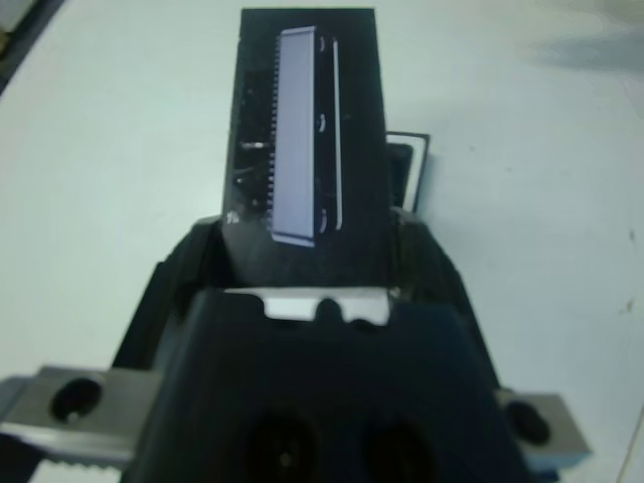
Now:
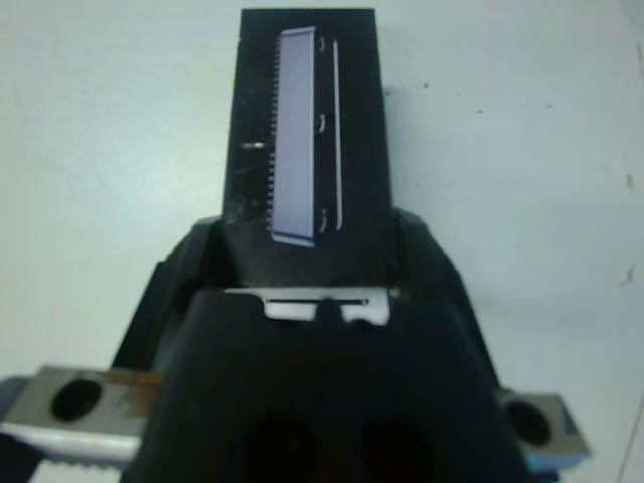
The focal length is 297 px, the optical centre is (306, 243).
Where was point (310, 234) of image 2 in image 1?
moved
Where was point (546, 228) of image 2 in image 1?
[557, 258]
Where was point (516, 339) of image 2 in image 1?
[522, 339]
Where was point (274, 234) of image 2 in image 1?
moved
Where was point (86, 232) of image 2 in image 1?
hidden
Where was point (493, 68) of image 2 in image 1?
[526, 143]
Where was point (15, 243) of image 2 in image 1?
[181, 202]
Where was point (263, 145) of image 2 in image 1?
moved
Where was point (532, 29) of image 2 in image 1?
[560, 121]
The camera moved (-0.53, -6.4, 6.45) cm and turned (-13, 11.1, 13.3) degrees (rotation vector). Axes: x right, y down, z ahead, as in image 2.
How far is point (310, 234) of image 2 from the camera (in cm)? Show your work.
Same point in image 1: it moved, so can't triangulate
Estimated depth ≈ 9.8 cm
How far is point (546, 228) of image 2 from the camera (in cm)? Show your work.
Same point in image 1: (557, 258)
Lens distortion: small
Corrected for the turn = (557, 258) rotated by (13, -11.1, -13.3) degrees = (468, 146)
Disparity in y = 146 - 228 = -82 px
Pixels from centre = 146 - 243 = -97 px
Depth = (focal length · move down - pixels from centre · move ahead) / disparity = (297 · (-6.4) - (-97) · 6.45) / (-82) = (-1900.8 - (-625.65)) / (-82) = -1275.15 / (-82) = 15.6 cm
